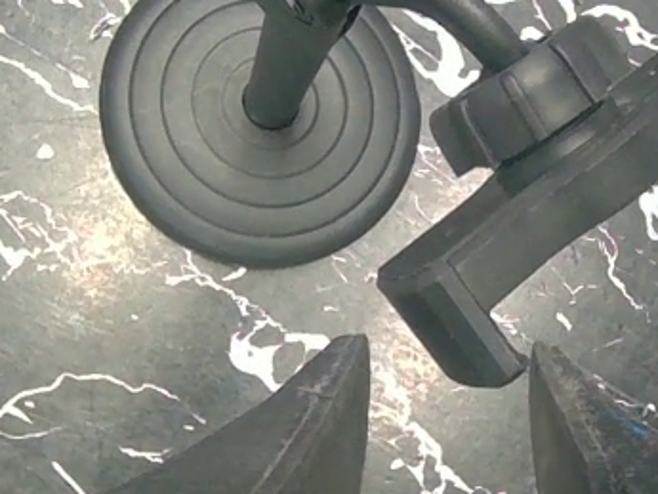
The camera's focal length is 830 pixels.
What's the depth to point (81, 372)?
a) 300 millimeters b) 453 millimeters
a

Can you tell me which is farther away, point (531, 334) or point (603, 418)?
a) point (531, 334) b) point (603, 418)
a

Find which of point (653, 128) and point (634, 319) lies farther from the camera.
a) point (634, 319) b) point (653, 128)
a

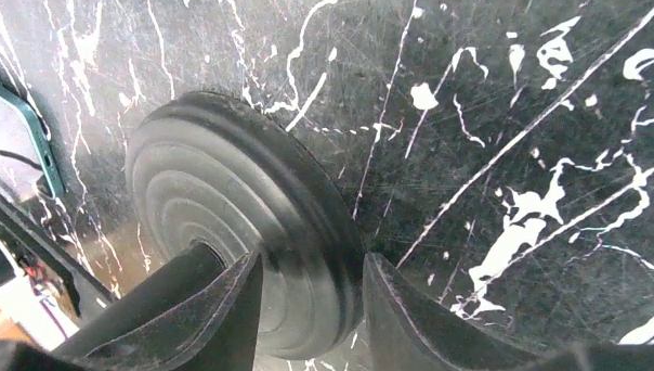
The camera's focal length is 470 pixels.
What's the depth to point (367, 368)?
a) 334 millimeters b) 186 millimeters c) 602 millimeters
b

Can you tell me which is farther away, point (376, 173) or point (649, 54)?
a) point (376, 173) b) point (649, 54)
a

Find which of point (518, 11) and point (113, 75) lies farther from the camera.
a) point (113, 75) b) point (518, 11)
a

